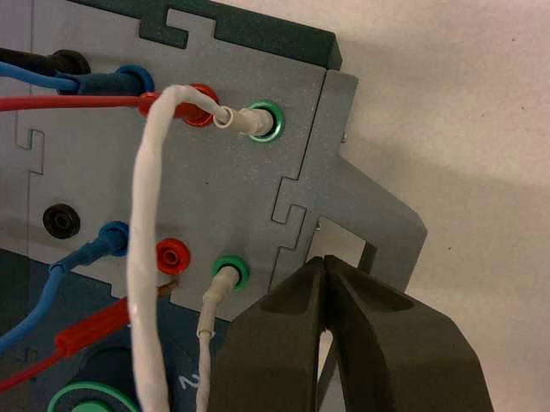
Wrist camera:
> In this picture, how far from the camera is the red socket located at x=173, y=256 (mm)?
140 mm
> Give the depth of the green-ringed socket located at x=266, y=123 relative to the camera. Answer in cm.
11.1 cm
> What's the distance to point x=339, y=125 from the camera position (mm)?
115 mm
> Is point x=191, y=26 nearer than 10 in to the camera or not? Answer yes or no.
Yes
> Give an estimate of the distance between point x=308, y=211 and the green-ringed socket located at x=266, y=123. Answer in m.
0.033 m
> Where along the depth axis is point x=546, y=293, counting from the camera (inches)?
7.7 in
